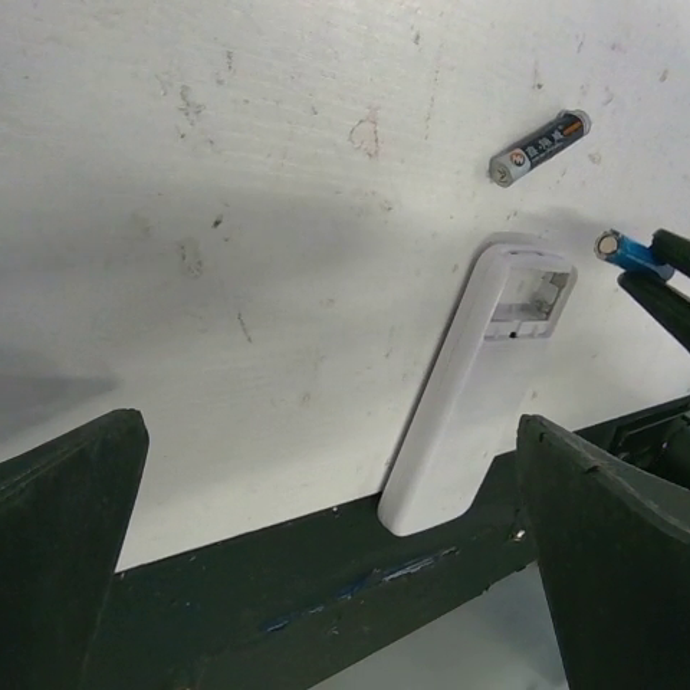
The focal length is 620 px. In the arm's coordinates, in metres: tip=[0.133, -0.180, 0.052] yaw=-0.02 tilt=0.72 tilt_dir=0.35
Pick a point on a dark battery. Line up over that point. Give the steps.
Dark battery: pixel (554, 137)
Spot straight below the gripper: (232, 336)
Gap right in the picture ≈ 0.123 m
Gap up in the picture ≈ 0.034 m
Picture right, in the arm's axes = (cos(yaw), sin(yaw)) = (cos(-0.02), sin(-0.02)) = (1.000, -0.020)
Picture up, in the arm's axes = (-sin(yaw), cos(yaw)) = (0.020, 1.000)
Move = gap right × picture right + gap up × picture up = 0.123 × (1.000, -0.020) + 0.034 × (0.020, 1.000) = (0.124, 0.032) m
New position = tip + move = (0.133, -0.180) + (0.124, 0.032) = (0.257, -0.148) m
Distance to move = √(0.124² + 0.032²) = 0.128 m
Lined up already (within 0.02 m)? 0.128 ≥ 0.02, so no
